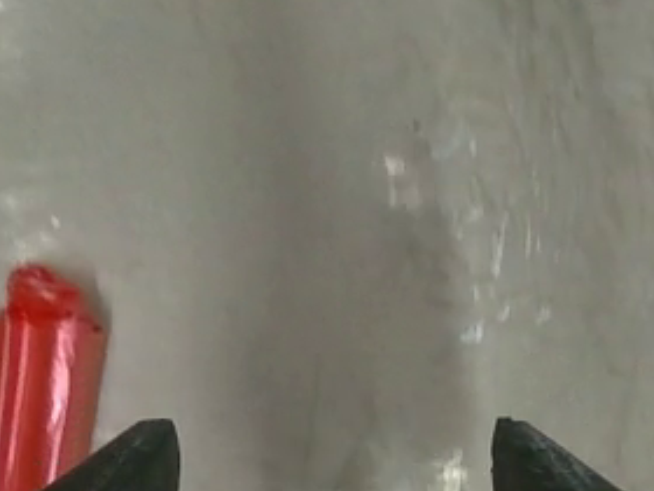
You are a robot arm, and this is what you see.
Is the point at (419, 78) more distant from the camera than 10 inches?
nope

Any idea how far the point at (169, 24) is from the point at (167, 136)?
~0.9 inches

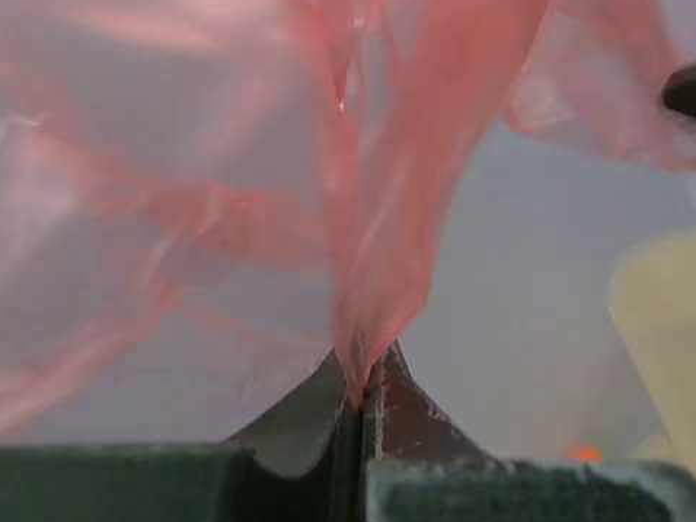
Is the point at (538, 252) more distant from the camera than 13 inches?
yep

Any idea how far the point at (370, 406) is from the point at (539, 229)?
~27.9 inches

